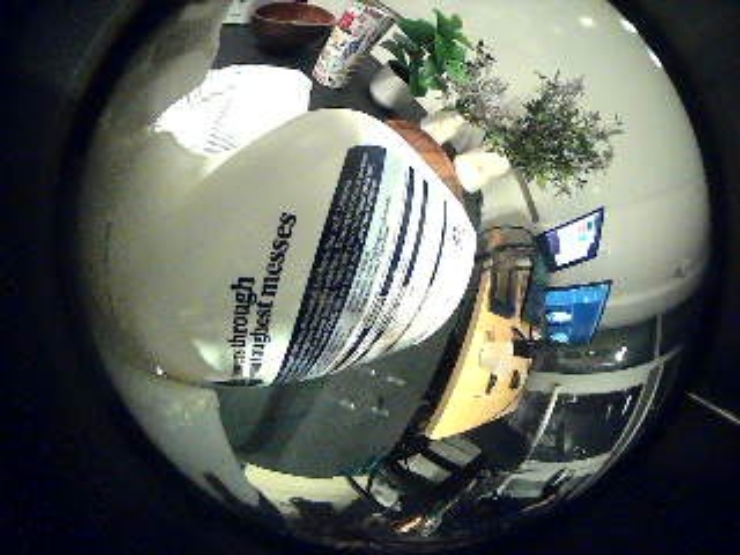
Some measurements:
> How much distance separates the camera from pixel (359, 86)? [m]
Its depth is about 0.314 meters.
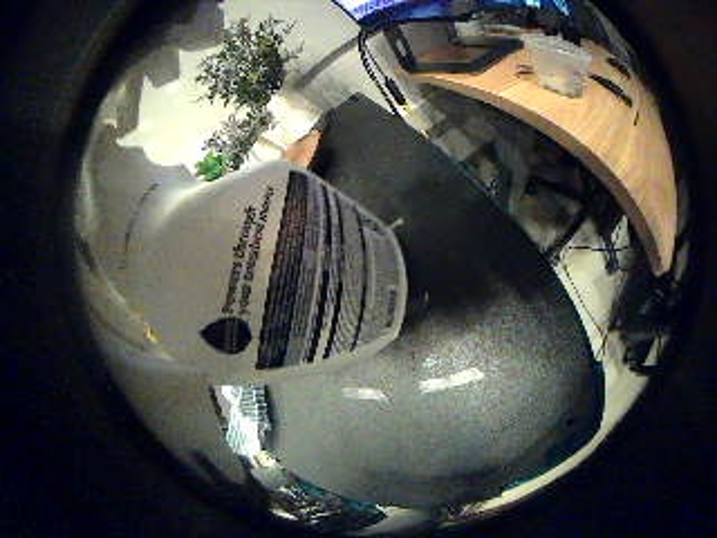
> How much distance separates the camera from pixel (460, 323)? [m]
Its depth is about 0.102 meters.
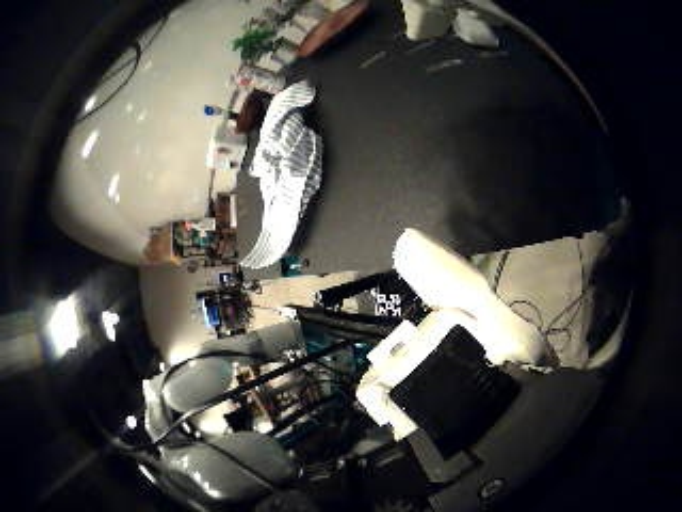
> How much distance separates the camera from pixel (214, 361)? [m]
Its depth is about 0.281 meters.
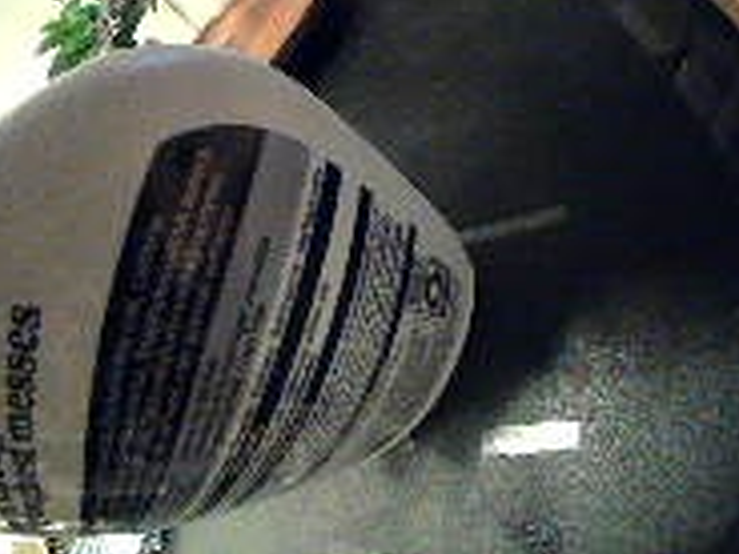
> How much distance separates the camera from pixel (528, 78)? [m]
Its depth is about 0.114 meters.
